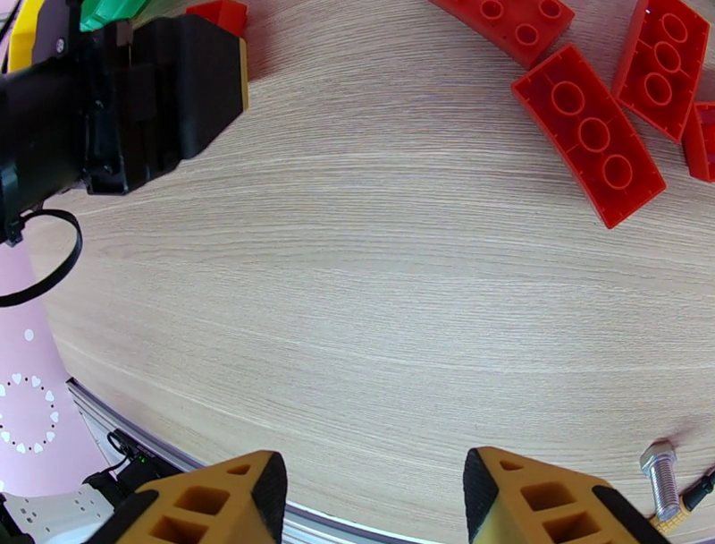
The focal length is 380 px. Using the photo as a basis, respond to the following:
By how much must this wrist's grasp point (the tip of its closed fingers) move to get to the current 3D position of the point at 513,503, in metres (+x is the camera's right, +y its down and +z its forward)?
(0.026, -0.005, -0.029)

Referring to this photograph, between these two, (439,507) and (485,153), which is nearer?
(485,153)

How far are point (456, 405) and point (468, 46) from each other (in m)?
0.178

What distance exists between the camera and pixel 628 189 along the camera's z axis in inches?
4.26

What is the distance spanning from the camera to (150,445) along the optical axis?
404 mm

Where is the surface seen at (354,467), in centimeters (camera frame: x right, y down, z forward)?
(-1.1, 13.3, 24.6)

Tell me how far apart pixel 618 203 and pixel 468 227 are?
68mm

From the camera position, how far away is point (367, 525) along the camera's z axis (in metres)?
0.274

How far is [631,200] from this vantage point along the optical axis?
109 mm

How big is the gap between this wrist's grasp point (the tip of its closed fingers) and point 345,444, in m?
0.163

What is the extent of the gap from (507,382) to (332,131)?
0.151 meters

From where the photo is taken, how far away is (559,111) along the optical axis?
0.110 m

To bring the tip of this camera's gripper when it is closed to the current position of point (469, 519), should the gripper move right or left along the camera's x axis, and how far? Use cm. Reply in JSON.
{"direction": "right", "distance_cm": 2.4}

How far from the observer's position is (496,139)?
0.141 m

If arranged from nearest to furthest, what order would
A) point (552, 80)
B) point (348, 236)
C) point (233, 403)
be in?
point (552, 80)
point (348, 236)
point (233, 403)

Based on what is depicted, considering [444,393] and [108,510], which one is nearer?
[444,393]

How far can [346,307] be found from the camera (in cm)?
19.8

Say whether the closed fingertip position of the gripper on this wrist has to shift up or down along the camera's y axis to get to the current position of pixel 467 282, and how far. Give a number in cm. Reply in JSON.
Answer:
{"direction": "up", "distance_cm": 4.8}

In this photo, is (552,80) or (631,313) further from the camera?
(631,313)

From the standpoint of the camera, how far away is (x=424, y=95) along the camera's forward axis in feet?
0.477

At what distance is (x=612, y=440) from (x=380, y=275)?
166 mm

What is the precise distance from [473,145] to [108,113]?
139 millimetres

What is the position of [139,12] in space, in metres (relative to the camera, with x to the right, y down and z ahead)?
(-0.173, -0.202, 0.178)

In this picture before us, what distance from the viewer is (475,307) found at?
0.563 feet

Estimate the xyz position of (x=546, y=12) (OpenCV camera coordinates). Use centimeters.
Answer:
(6.4, -9.8, 9.6)

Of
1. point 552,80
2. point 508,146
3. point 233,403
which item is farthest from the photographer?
point 233,403

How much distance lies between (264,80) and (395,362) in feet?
0.541
